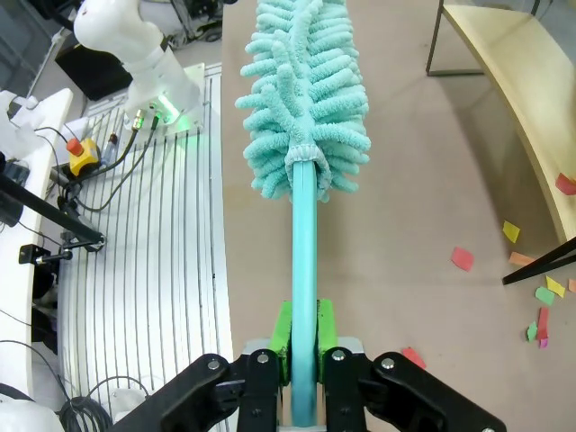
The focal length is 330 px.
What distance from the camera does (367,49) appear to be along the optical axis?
0.573m

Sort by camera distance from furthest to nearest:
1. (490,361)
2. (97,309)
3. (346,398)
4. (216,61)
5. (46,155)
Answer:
(216,61) > (46,155) > (97,309) > (490,361) > (346,398)

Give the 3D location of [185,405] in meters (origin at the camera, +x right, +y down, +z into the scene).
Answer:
(-0.029, 0.053, 0.082)

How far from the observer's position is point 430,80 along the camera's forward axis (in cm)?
52.5

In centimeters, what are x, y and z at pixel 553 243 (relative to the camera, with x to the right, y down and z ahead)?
(42.3, 3.0, 38.6)

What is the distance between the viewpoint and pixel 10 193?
1.132ft

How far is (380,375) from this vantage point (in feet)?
0.303

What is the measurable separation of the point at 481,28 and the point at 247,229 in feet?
1.556

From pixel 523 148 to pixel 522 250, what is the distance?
7.52 inches

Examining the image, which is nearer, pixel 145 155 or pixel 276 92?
pixel 276 92

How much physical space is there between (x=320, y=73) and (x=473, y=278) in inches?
15.08

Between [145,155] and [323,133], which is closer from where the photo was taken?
[323,133]

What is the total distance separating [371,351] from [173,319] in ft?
1.259

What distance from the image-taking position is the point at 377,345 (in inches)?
15.38

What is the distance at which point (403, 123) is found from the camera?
1.639ft

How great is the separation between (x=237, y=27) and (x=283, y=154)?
680mm

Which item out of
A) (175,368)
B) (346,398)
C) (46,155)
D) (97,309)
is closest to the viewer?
(346,398)

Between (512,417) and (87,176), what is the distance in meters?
1.004

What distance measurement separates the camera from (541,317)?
0.355m

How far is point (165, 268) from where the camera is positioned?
62.6cm

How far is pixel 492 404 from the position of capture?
0.329 metres

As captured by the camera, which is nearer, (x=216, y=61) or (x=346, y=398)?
(x=346, y=398)

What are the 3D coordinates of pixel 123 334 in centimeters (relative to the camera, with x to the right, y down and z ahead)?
(-33.5, 22.8, 59.0)
